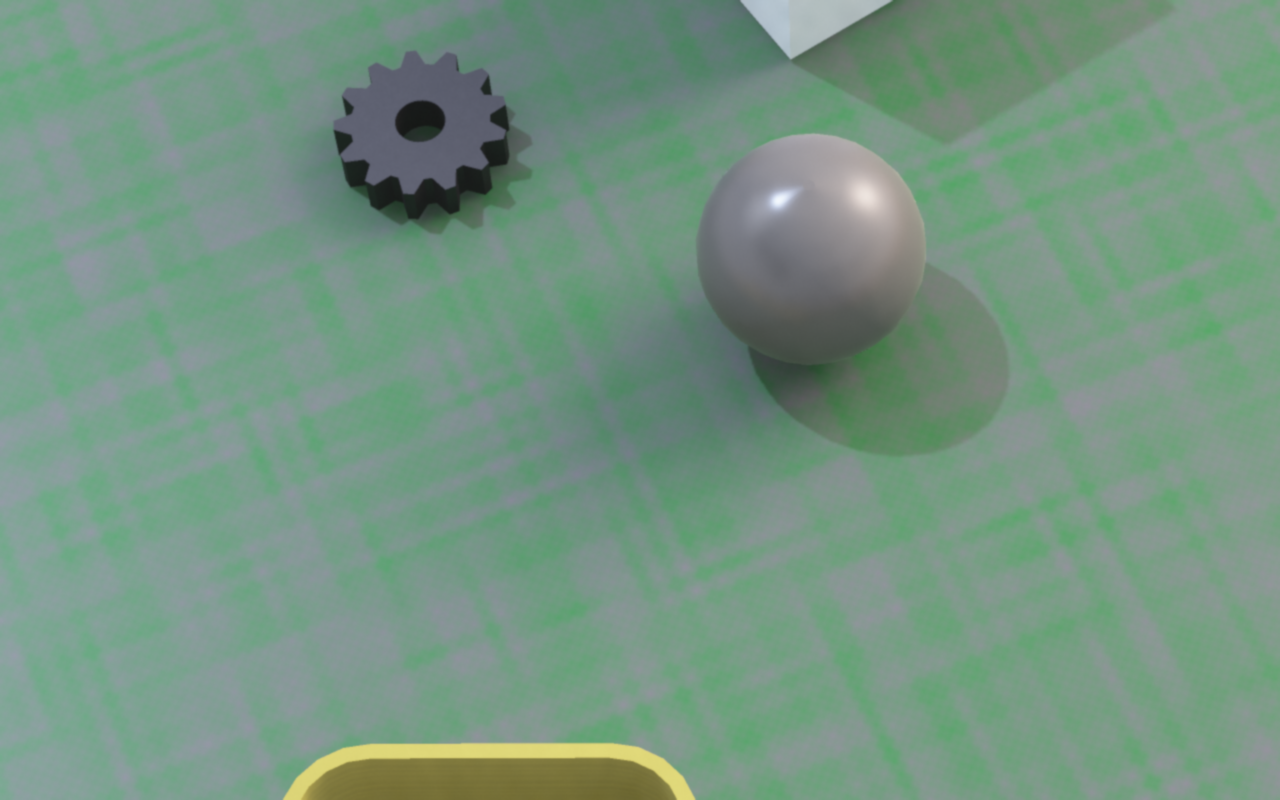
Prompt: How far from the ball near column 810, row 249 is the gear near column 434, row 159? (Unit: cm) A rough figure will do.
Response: 9

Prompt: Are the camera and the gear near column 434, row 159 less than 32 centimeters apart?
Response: No.

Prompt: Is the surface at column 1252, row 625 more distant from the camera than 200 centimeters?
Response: No.

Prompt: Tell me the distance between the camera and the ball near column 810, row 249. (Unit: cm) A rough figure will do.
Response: 70

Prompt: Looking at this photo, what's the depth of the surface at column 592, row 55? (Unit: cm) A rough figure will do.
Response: 77

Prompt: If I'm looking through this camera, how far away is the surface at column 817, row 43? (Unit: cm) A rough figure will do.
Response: 77

